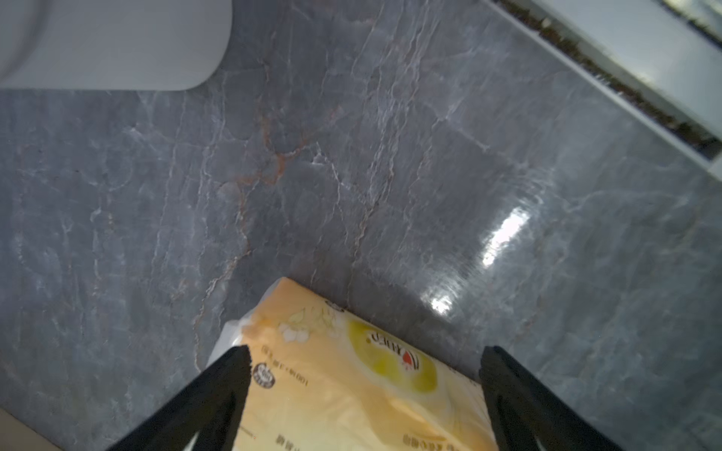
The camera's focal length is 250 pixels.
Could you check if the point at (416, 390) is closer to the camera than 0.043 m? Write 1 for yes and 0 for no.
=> 0
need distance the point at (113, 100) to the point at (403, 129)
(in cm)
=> 15.3 cm
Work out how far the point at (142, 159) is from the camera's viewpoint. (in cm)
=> 13.9 cm
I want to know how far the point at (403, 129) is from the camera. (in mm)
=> 112 mm
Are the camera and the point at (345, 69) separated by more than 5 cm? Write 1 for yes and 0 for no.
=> 1
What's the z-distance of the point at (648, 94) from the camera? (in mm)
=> 95 mm
